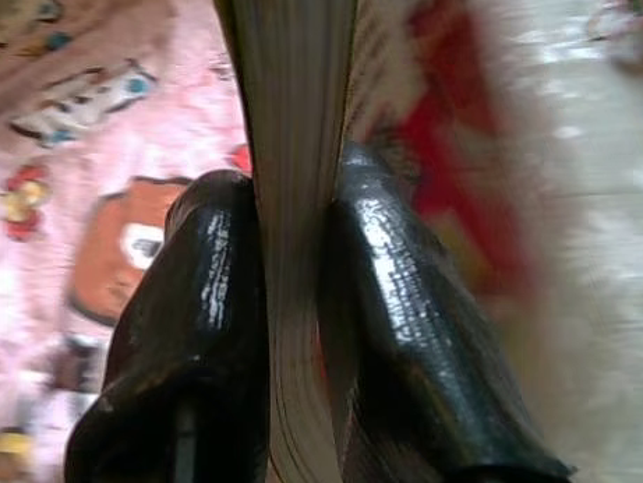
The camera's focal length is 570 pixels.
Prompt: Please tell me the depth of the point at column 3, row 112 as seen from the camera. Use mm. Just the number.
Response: 782

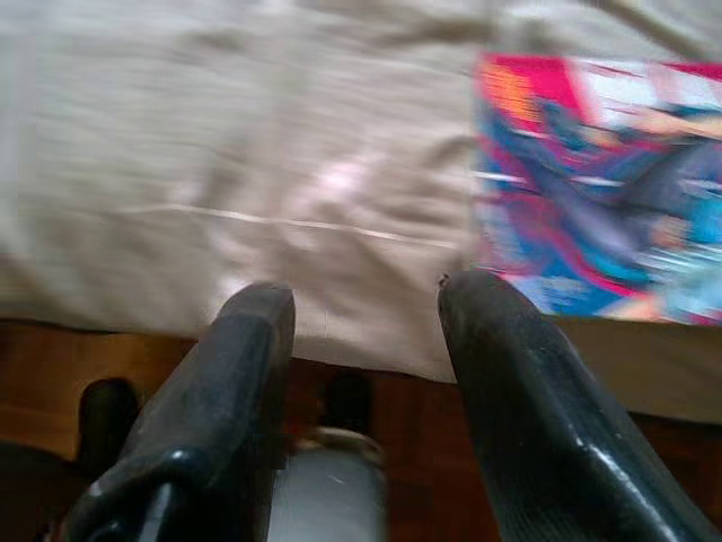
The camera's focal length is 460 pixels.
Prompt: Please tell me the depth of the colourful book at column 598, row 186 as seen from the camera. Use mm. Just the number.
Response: 235

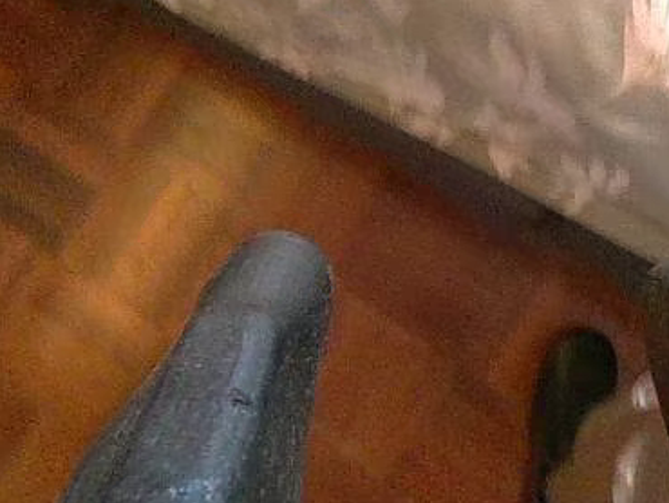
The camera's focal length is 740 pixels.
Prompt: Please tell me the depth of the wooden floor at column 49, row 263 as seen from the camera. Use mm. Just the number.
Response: 750

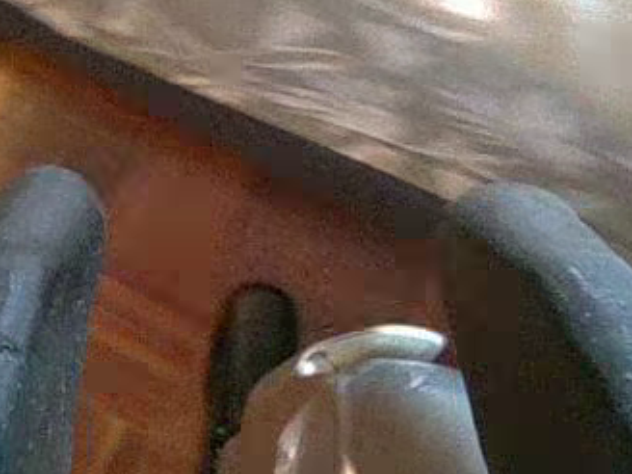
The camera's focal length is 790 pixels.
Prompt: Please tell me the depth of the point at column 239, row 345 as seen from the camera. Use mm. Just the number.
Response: 679

